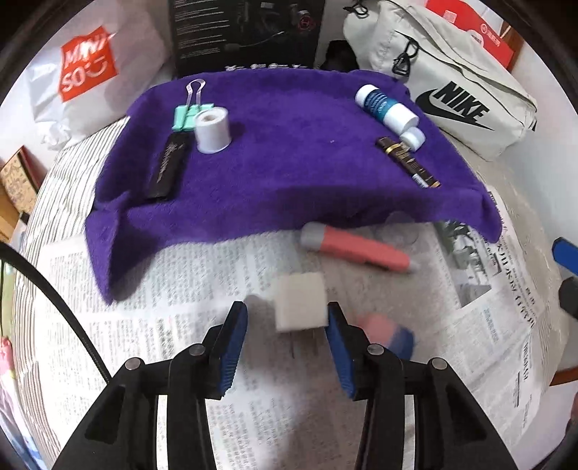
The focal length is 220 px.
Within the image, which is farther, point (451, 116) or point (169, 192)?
point (451, 116)

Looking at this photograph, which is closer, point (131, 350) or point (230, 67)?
point (131, 350)

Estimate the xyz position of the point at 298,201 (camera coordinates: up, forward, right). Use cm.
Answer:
(2.7, 12.0, 0.7)

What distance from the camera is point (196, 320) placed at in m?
0.12

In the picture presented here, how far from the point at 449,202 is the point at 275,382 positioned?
0.603ft

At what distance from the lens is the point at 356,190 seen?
0.12 meters

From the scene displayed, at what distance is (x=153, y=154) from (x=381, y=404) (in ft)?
0.78

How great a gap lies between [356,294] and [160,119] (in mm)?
256

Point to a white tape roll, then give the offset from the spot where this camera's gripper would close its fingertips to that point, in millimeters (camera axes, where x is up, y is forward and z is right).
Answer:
(212, 130), offset (131, 23, -58)

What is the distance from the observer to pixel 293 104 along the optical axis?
0.703 feet

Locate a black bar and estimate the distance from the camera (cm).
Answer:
(166,166), 15.0 cm

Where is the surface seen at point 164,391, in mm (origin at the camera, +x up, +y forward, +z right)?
(-52, 61, -45)

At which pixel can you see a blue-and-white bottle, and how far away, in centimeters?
(385, 107), 19.3 centimeters

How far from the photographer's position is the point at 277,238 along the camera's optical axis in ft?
0.48

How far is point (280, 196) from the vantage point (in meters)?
0.12

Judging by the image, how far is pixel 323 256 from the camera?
14.5cm

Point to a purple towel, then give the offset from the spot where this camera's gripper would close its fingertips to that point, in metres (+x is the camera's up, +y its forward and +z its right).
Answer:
(289, 163), offset (0.106, 0.041, 0.004)

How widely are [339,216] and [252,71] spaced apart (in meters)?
0.21

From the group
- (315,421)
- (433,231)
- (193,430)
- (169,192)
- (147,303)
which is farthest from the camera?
(433,231)

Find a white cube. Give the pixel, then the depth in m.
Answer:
[302,302], 0.104 m

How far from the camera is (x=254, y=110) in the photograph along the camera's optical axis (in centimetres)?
20.4

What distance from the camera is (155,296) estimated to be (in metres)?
0.12

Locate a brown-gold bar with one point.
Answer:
(408, 163)
